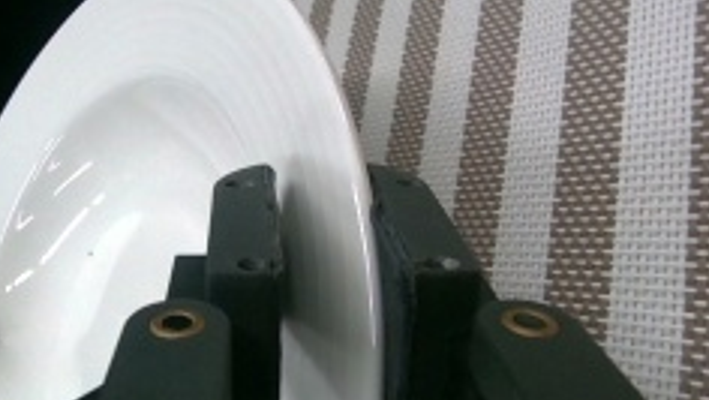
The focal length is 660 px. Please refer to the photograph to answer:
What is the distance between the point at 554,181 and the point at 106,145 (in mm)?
127

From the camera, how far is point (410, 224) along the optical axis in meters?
0.086

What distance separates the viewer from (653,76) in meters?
0.119

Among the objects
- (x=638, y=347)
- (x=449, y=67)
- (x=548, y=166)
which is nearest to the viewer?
(x=638, y=347)

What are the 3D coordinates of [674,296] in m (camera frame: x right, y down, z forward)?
(0.047, 0.014, 0.106)

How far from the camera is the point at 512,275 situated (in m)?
0.127

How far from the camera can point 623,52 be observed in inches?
4.90

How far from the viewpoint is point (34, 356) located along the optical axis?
201mm

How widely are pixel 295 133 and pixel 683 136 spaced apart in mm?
63

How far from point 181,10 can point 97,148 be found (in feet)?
0.204

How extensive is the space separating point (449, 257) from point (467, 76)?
81mm

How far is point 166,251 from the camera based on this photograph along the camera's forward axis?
0.573 ft

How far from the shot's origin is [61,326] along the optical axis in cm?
20.0

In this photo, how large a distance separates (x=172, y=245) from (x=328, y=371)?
10.1cm

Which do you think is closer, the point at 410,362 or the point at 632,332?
the point at 410,362

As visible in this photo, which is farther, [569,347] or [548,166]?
[548,166]

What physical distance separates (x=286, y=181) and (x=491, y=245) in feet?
0.167

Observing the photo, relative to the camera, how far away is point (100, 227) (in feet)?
0.643

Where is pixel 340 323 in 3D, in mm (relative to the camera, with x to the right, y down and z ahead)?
(-2, 15, 83)

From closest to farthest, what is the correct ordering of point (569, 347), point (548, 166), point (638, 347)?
point (569, 347) → point (638, 347) → point (548, 166)

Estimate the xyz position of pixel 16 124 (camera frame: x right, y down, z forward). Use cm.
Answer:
(-11.3, -2.5, 20.6)

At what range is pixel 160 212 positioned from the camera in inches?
7.04

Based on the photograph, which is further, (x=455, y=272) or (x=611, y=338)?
(x=611, y=338)
